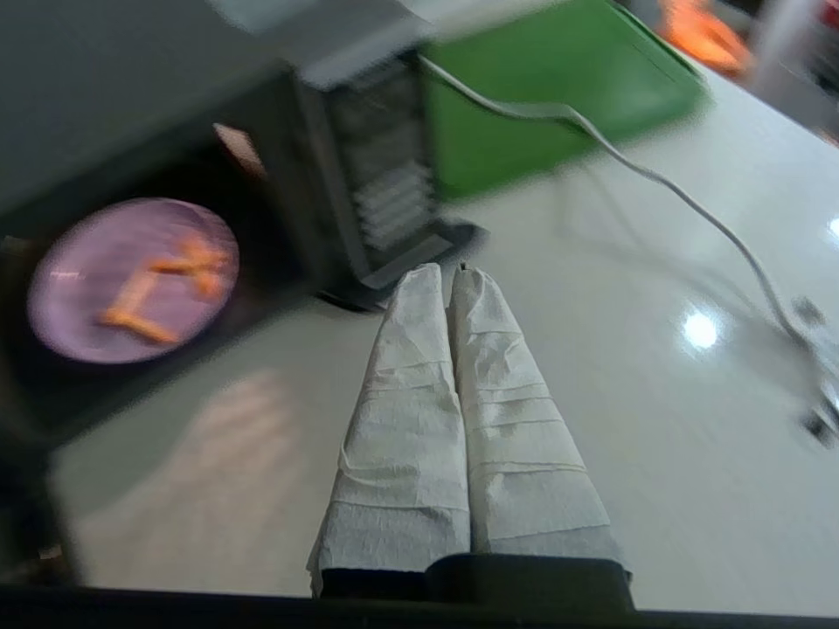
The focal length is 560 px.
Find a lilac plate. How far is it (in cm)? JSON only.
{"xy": [131, 232], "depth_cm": 62.9}
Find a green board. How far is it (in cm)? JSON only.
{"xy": [578, 55], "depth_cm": 75.4}
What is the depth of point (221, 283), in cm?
59.1
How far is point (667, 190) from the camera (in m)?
0.647
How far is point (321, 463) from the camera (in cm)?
53.7
